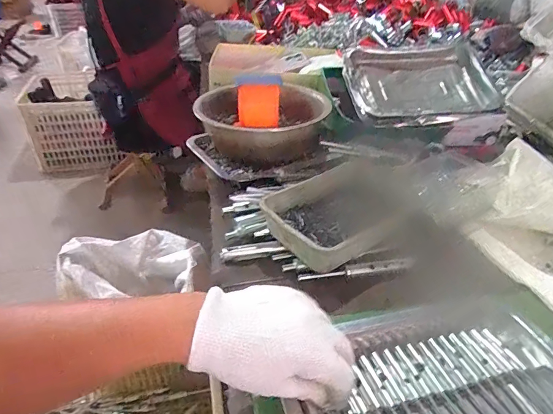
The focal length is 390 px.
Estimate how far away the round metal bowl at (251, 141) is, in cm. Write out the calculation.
Endpoints: (194, 114), (332, 110)
True span ≈ 23.6 cm
Apparent span = sqrt((332 - 194)^2 + (114 - 110)^2) = 138 px
Depth = focal length * true span / apparent span = 390 * 23.6 / 138 = 66.7 cm
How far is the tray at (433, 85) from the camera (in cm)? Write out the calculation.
Endpoints: (347, 86), (488, 76)
True span ≈ 26.1 cm
Apparent span = sqrt((488 - 347)^2 + (86 - 76)^2) = 141 px
Depth = focal length * true span / apparent span = 390 * 26.1 / 141 = 72.2 cm
